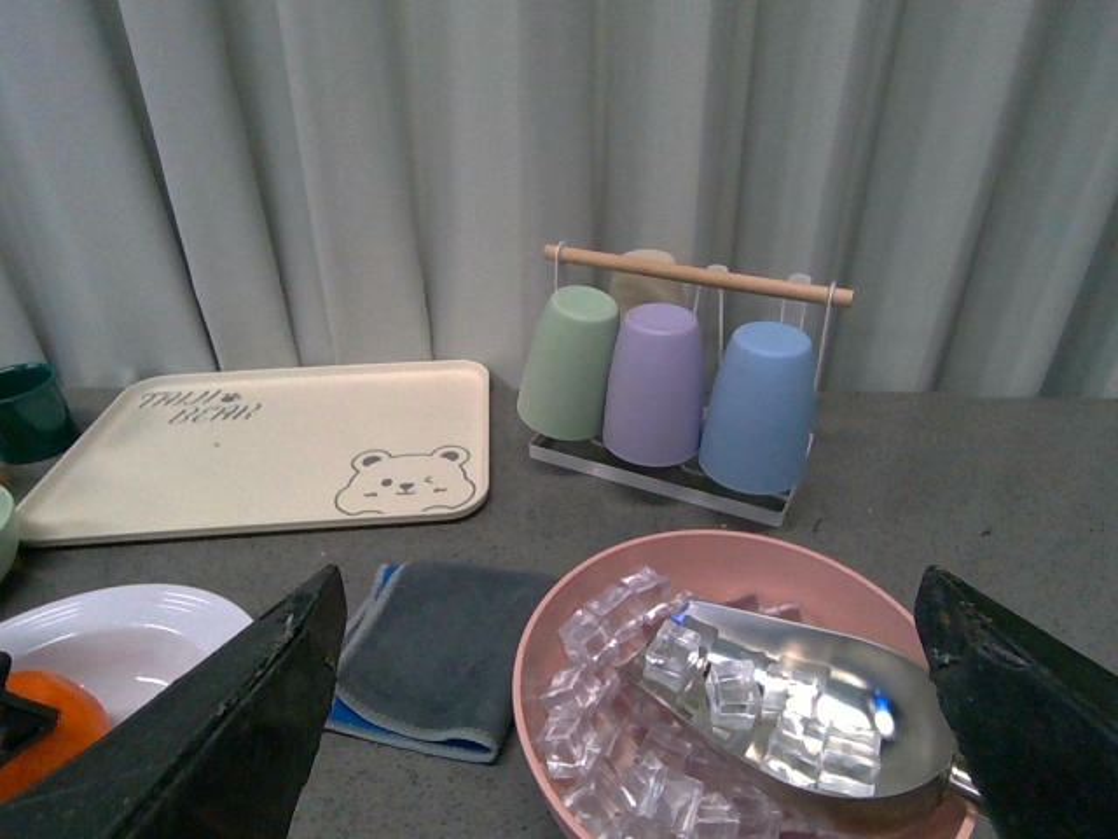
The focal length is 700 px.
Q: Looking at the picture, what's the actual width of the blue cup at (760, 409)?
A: The blue cup at (760, 409) is roughly 7.2 centimeters across.
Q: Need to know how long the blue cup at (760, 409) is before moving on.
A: The estimated length of the blue cup at (760, 409) is 12.6 centimeters.
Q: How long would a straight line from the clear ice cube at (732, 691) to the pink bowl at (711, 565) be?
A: Measured in 3D, the distance from the clear ice cube at (732, 691) to the pink bowl at (711, 565) is 8.4 centimeters.
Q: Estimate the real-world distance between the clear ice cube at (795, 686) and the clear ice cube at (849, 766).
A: The segment joining the clear ice cube at (795, 686) and the clear ice cube at (849, 766) has a length of 4.3 centimeters.
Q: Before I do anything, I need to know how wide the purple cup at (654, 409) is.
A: The real-world width of the purple cup at (654, 409) is close to 7.1 centimeters.
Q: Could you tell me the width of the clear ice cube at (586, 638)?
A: The estimated width of the clear ice cube at (586, 638) is 2.5 centimeters.
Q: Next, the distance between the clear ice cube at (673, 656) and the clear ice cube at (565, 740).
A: The straight-line distance between the clear ice cube at (673, 656) and the clear ice cube at (565, 740) is 6.8 centimeters.
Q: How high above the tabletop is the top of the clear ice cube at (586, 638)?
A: Measured up from the tabletop, the highest point of the clear ice cube at (586, 638) is at 8.1 centimeters.
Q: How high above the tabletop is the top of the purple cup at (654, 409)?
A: The top of the purple cup at (654, 409) is 16.3 centimeters above the tabletop.
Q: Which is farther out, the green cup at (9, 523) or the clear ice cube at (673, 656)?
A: Of the two, the green cup at (9, 523) and the clear ice cube at (673, 656), the farther is the green cup.
